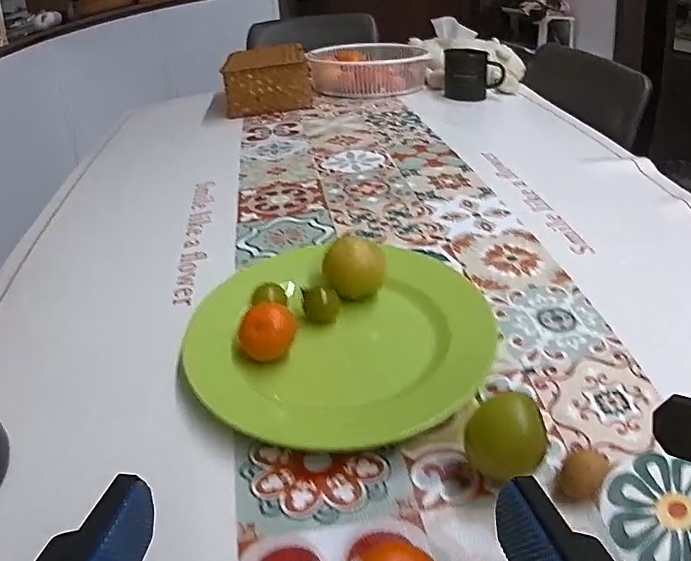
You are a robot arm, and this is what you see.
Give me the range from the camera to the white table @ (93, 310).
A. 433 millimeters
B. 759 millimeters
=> A
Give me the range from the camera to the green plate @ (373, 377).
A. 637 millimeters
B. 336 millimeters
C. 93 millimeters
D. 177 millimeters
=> B
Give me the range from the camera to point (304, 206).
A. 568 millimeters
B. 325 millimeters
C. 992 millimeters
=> A
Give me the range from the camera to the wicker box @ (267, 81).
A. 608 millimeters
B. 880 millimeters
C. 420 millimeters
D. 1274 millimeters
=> B
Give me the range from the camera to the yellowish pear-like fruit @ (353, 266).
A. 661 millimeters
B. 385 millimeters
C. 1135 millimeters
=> B
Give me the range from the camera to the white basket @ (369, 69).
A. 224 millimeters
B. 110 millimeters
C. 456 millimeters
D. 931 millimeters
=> D
